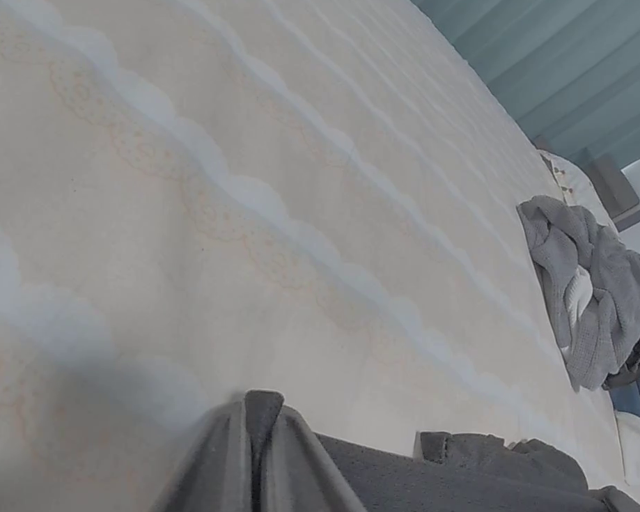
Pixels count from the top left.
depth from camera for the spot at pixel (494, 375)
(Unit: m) about 0.205 metres
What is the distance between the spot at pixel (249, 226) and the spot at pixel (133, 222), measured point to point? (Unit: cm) about 4.0 centimetres
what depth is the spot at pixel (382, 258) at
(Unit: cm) about 16.8 centimetres
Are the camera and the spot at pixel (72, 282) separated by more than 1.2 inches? yes
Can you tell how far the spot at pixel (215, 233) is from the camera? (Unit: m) about 0.109 metres
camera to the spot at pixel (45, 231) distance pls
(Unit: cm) about 7.2 centimetres
